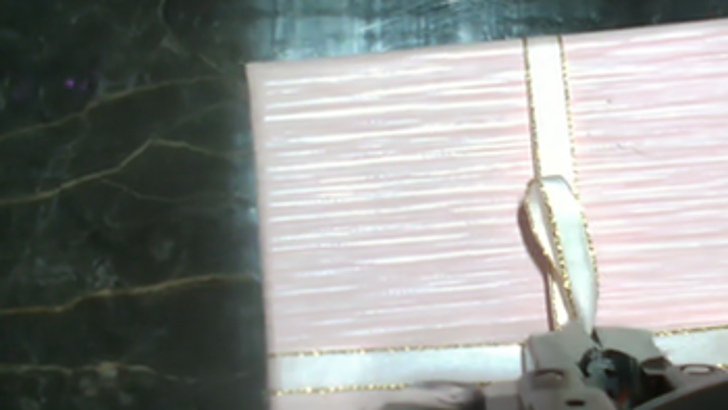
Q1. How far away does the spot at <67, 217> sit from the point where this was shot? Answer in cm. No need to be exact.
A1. 33 centimetres

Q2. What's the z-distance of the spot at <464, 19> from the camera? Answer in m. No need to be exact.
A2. 0.32 metres

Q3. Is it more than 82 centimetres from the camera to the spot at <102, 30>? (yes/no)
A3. no

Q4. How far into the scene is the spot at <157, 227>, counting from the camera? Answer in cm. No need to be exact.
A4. 32 centimetres

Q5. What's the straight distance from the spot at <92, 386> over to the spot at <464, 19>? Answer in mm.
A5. 174 millimetres

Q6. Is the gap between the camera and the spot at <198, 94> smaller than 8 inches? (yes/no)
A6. no

